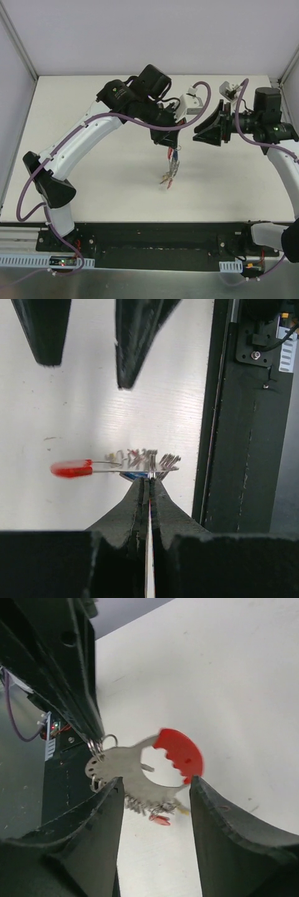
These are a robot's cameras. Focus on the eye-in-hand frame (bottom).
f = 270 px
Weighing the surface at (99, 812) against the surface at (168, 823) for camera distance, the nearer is the surface at (99, 812).
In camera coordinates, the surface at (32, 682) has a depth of 144 mm.
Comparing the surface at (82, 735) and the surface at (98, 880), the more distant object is the surface at (82, 735).
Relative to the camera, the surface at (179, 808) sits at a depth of 433 mm.
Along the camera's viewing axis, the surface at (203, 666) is 568 mm out.
